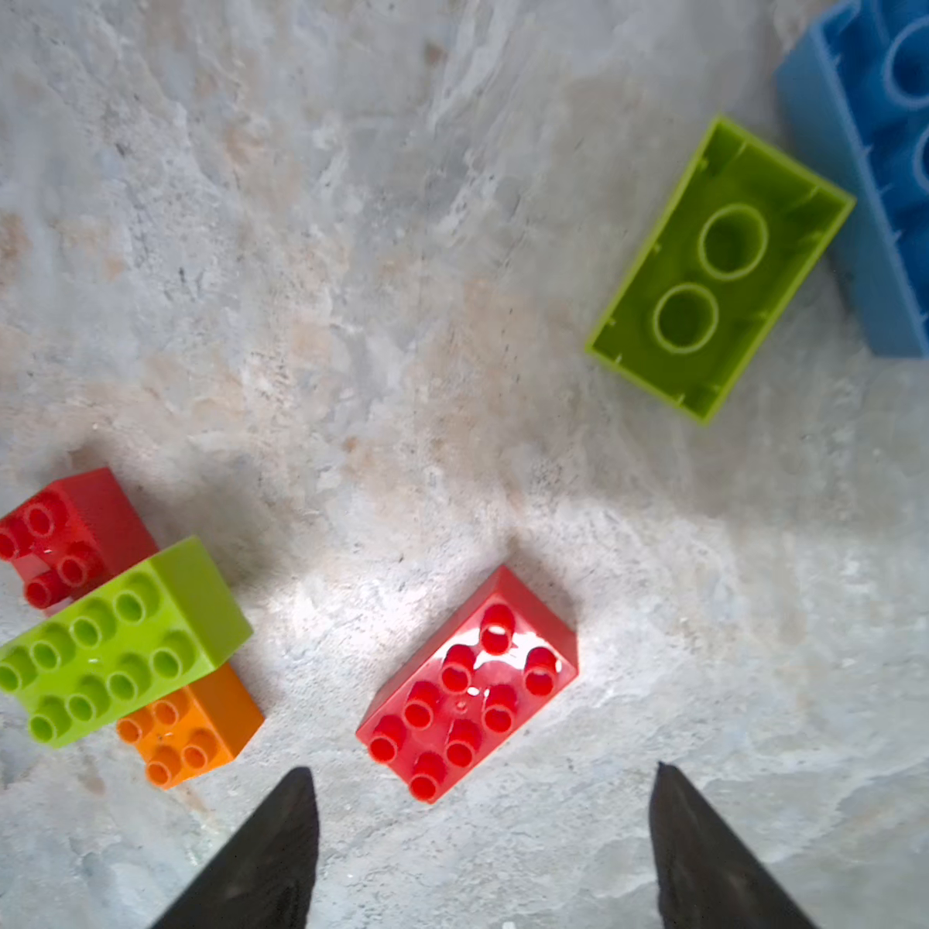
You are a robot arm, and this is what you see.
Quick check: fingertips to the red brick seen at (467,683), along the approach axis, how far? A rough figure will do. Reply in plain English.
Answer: 4 centimetres or so.
